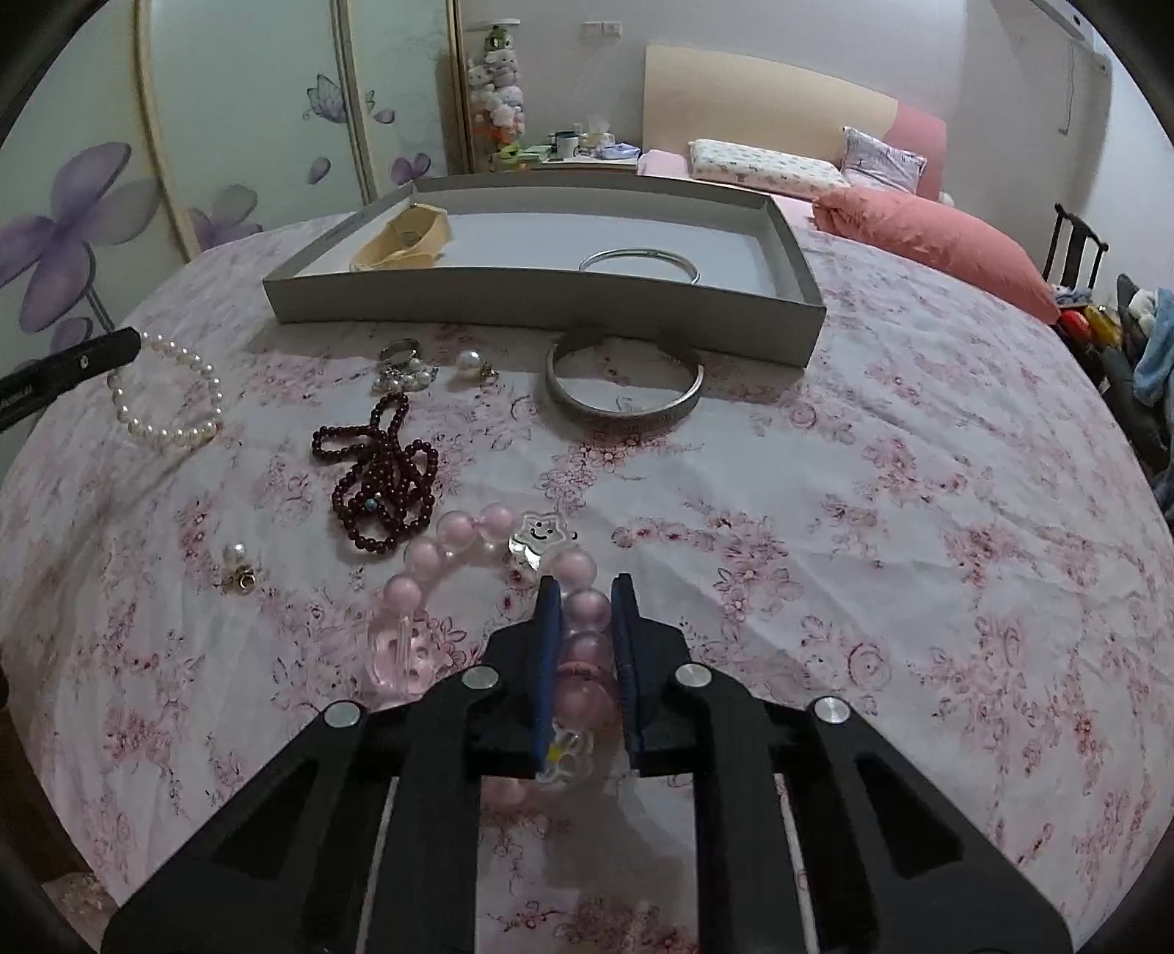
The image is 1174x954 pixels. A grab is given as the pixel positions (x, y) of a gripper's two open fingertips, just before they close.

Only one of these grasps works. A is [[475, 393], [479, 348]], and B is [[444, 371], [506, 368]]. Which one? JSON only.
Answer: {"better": "A", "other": "slips"}

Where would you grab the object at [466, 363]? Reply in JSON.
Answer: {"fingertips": [[464, 402], [481, 342]]}

